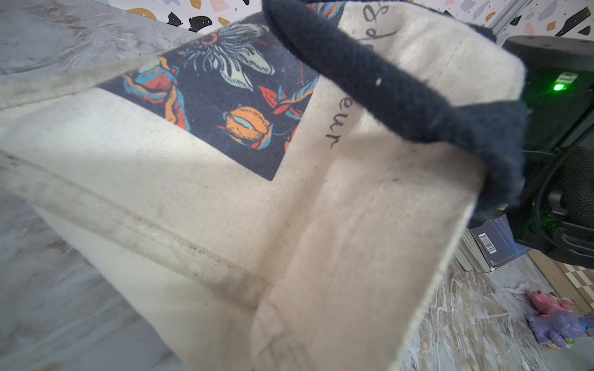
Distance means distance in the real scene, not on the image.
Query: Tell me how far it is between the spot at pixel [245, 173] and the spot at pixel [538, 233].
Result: 209 mm.
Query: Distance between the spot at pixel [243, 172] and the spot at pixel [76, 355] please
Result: 167 mm.
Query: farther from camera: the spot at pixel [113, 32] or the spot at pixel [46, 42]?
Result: The spot at pixel [113, 32].
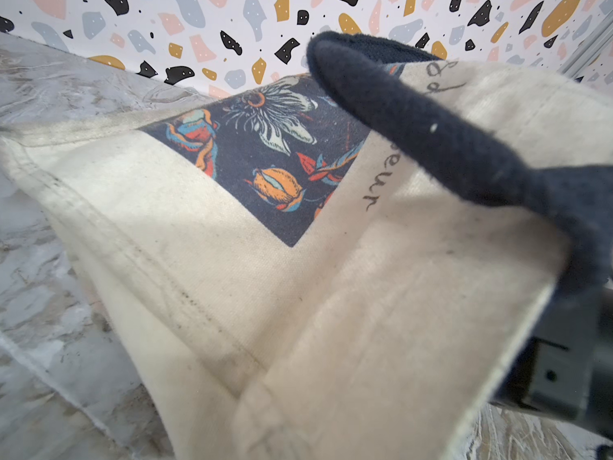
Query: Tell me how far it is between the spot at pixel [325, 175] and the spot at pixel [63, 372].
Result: 209 mm.
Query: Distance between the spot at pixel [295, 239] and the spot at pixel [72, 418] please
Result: 179 mm.
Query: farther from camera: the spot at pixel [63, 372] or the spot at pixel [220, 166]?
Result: The spot at pixel [63, 372].
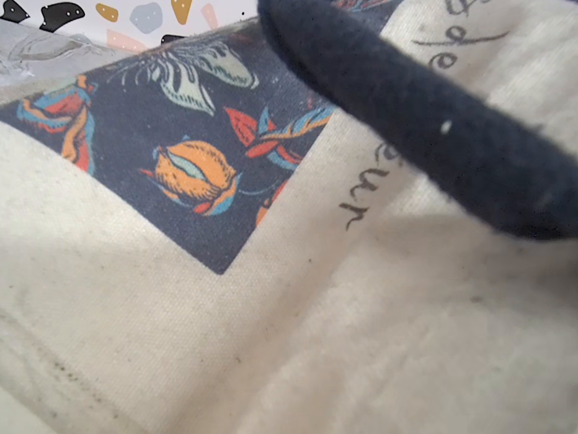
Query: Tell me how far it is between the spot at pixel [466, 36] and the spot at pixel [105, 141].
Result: 116 mm.
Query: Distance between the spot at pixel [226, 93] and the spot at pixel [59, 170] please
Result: 62 mm.
